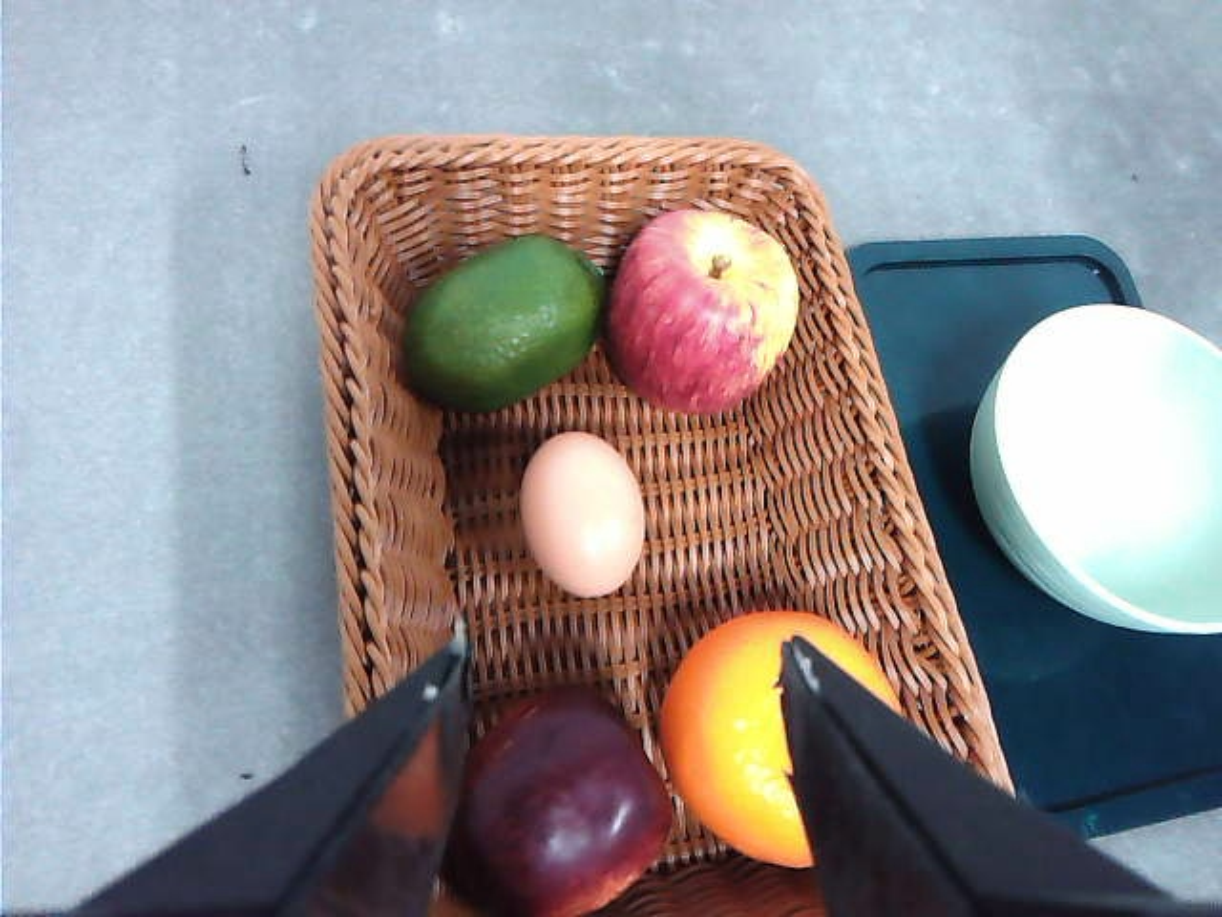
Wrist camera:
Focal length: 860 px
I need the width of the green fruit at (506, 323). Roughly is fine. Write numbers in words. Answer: Five centimetres
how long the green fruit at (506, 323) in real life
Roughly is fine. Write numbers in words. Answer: Eight centimetres
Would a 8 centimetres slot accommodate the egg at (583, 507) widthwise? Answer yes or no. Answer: Yes
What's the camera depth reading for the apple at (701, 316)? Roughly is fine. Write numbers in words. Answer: Thirty centimetres
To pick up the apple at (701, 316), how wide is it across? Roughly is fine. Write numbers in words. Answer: Seven centimetres
